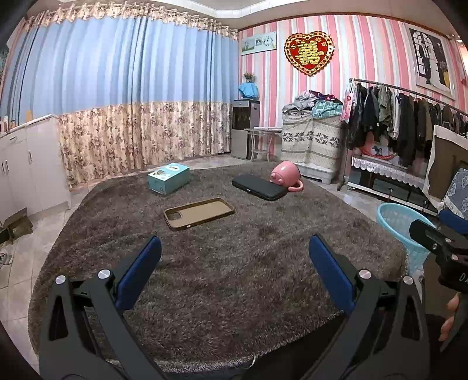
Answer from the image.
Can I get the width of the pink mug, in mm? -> 101 millimetres
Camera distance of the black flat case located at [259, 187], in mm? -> 505 millimetres
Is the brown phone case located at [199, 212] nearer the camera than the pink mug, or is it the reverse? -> the brown phone case
